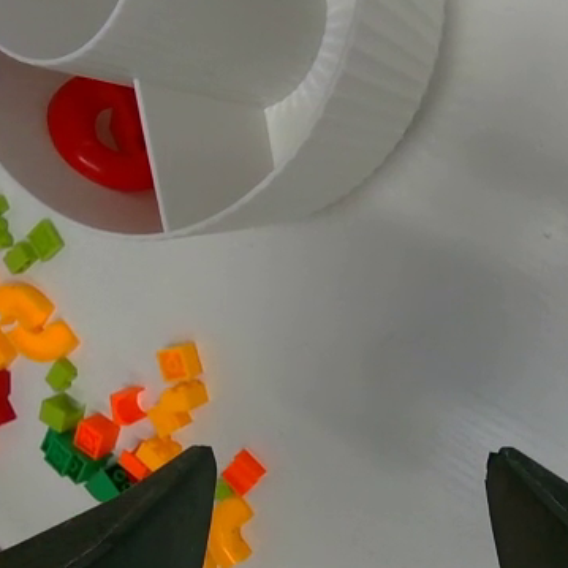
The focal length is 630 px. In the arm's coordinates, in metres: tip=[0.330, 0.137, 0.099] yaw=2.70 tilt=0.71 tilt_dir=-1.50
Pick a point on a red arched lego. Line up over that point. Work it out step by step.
Red arched lego: pixel (119, 168)
Going straight down, the gripper lands at: (462, 357)
Error right in the picture: about -0.115 m
Error up in the picture: about 0.073 m
Picture right, in the arm's axes = (cos(yaw), sin(yaw)) = (cos(2.70), sin(2.70)) = (-0.904, 0.427)
Picture up, in the arm's axes = (-sin(yaw), cos(yaw)) = (-0.427, -0.904)
Move = error right * picture right + error up * picture up = -0.115 * (-0.904, 0.427) + 0.073 * (-0.427, -0.904) = (0.073, -0.115) m
New position = tip + move = (0.330, 0.137) + (0.073, -0.115) = (0.403, 0.022) m
Distance to move = sqrt(0.073^2 + (-0.115)^2) = 0.136 m
Lined up to begin with (within 0.02 m)? 0.136 >= 0.02, so no
